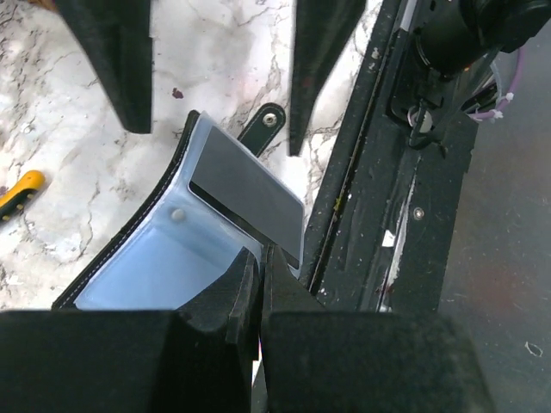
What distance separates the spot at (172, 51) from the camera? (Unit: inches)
10.6
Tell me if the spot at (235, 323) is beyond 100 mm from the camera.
no
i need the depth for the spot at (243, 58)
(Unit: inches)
11.5
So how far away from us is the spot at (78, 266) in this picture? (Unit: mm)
223
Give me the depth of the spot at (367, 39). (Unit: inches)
13.6
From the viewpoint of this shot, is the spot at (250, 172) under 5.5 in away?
no
